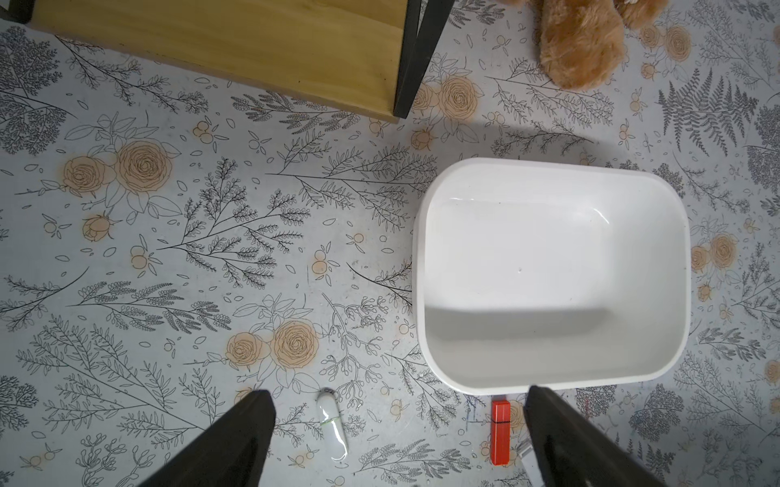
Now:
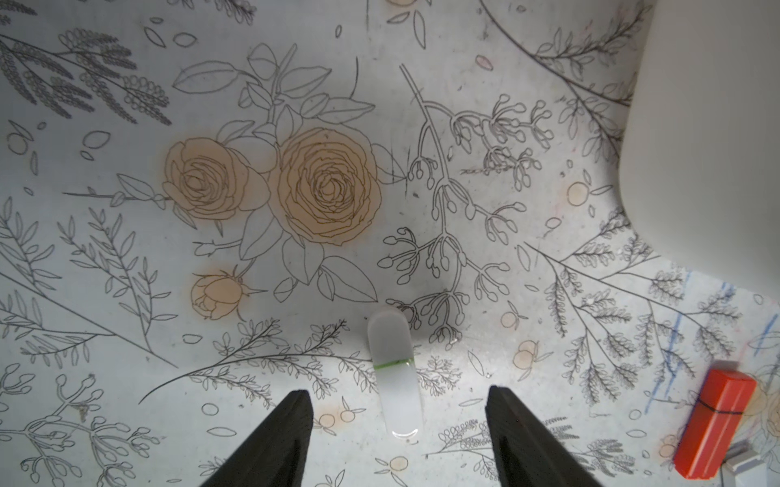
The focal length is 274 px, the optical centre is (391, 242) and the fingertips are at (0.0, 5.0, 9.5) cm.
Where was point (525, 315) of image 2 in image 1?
[392, 386]
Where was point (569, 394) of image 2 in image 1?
[423, 425]
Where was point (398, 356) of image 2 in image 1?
[332, 416]
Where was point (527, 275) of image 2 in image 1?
[389, 367]
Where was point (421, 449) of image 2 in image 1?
[351, 470]
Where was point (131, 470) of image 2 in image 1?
out of view
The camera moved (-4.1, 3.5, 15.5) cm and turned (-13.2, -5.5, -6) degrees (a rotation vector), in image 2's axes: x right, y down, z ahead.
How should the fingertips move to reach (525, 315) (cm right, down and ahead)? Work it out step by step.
In image 1: (392, 386)
Lens distortion: small
Without the rotation = (392, 386) rotated by (13.2, 5.5, 6) degrees = (407, 314)
Disparity in x = 407 - 525 = -118 px
Pixels from centre = 407 - 391 = 16 px
Depth = (focal length · move right - pixels from centre · move ahead) / disparity = (274 · (-4.1) - 16 · 15.5) / (-118) = (-1123.4 - 248) / (-118) = -1371.4 / (-118) = 11.6 cm
Right of the camera ≈ 5.7 cm
Down from the camera ≈ 2.9 cm
From the fingertips = (right, down, depth) - fingertips = (5.7, 2.9, 11.6) - (0.0, 5.0, 9.5) = (5.7, -2.1, 2.1) cm
Would the fingertips close on that exact spot? no
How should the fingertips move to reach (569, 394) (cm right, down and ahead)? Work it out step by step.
In image 1: (423, 425)
Lens distortion: small
Without the rotation = (423, 425) rotated by (13.2, 5.5, 6) degrees = (430, 350)
Disparity in x = 430 - 569 = -139 px
Pixels from centre = 430 - 391 = 39 px
Depth = (focal length · move right - pixels from centre · move ahead) / disparity = (274 · (-4.1) - 39 · 15.5) / (-139) = (-1123.4 - 604.5) / (-139) = -1727.9 / (-139) = 12.4 cm
Right of the camera ≈ 8.1 cm
Down from the camera ≈ 6.5 cm
From the fingertips = (right, down, depth) - fingertips = (8.1, 6.5, 12.4) - (0.0, 5.0, 9.5) = (8.1, 1.5, 2.9) cm
Would the fingertips close on that exact spot? no
